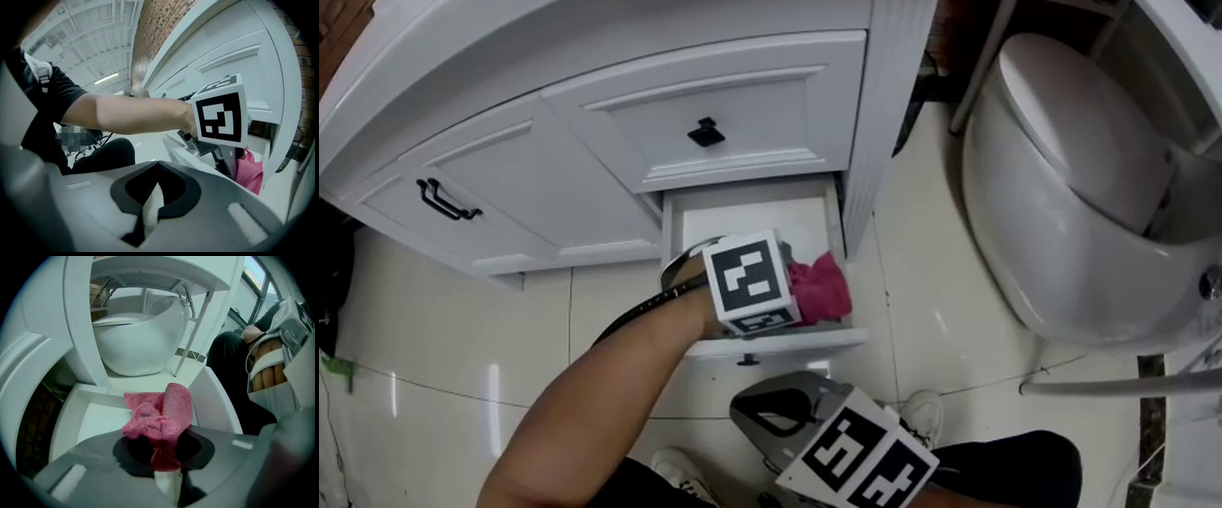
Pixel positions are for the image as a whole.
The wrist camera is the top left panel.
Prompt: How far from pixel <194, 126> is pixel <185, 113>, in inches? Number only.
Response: 1.1

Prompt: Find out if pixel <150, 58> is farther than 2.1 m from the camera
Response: No.

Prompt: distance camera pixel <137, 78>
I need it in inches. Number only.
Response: 107.7

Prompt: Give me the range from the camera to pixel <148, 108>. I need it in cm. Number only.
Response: 14.2

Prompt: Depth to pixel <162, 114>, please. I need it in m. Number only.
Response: 0.139

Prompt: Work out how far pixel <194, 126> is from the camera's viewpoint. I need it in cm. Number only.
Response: 11.8

